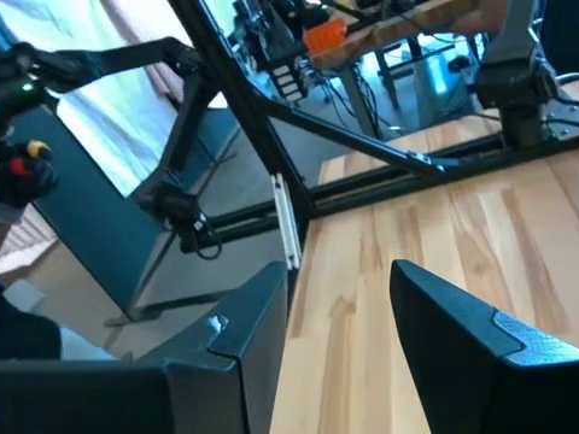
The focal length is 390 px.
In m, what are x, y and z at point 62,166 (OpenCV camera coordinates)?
(-1.403, -0.310, 2.493)

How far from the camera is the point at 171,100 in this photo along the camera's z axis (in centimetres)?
355.4

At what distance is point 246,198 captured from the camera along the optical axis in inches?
126.66

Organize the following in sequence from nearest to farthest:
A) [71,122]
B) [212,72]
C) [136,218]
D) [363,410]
[363,410], [212,72], [71,122], [136,218]

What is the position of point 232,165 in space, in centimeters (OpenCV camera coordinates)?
(-56.9, -51.7, 398.3)

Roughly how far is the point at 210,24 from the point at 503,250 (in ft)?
1.597

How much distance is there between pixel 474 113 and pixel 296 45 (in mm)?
1489

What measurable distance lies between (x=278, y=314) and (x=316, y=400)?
0.392 metres

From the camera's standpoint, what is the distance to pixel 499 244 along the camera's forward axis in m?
0.469

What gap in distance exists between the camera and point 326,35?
5.473ft

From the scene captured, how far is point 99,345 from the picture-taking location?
259.3 centimetres

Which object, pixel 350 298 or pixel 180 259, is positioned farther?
pixel 180 259

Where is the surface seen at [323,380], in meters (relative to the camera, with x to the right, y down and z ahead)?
(0.040, 0.186, 0.446)

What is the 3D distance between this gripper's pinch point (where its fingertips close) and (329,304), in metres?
0.439

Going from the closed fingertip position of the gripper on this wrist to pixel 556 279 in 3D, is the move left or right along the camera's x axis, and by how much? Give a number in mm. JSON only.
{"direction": "right", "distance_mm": 267}

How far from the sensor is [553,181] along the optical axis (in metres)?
0.504

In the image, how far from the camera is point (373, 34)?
5.120ft

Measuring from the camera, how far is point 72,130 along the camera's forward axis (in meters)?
2.619

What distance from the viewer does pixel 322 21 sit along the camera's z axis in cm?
175.8

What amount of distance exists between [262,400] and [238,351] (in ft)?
0.065

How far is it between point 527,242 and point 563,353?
1.511ft

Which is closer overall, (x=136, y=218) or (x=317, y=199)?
(x=317, y=199)

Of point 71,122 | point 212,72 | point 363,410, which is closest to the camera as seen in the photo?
point 363,410

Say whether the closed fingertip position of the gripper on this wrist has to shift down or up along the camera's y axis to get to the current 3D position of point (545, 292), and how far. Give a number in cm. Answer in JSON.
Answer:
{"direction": "down", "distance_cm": 6.2}

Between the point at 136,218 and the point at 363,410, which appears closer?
the point at 363,410

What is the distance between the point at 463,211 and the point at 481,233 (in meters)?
0.056

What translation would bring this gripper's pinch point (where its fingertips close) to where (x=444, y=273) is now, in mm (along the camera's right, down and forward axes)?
(176, 52, 367)
